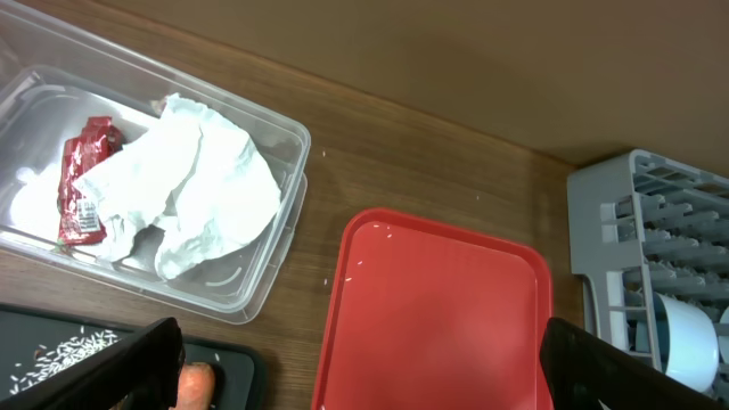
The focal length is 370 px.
Q: Does the carrot @ (196, 386) lie on the left-hand or right-hand side of the gripper? Reply in plain English.
A: Hmm, left.
Q: How much does the wrist need to advance for the fingertips to be even with the carrot @ (196, 386)? Reply in plain English.
A: The carrot @ (196, 386): 152mm.
Q: Measure the sideways offset of the red wrapper @ (92, 147) from the jaws. Reply in plain English.
A: Estimate: 269mm to the left.
Q: Along the approach direction, how far must the gripper still advance to reach the red wrapper @ (92, 147)? Reply in plain English.
A: Close to 279mm.
